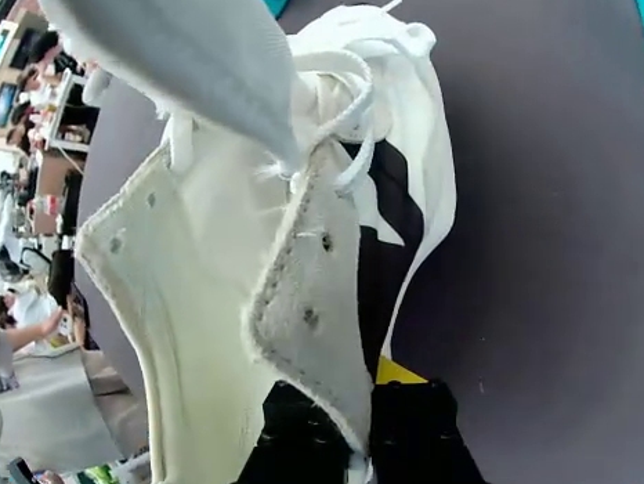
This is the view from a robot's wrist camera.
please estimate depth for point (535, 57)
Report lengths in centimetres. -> 15.3
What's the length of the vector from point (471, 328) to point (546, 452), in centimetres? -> 15.4
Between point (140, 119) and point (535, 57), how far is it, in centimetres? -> 55.2
